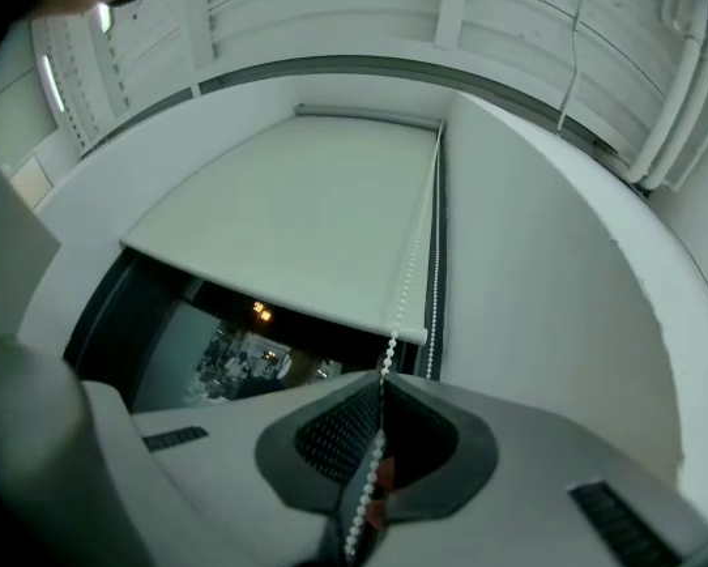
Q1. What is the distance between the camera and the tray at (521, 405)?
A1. No tray in view, so I can't say.

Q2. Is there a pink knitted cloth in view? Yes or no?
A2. no

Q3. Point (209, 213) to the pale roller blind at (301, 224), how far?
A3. 232 mm

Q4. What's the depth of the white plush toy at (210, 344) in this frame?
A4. The camera can't see the white plush toy from here.

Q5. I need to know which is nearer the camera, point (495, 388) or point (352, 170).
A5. point (495, 388)

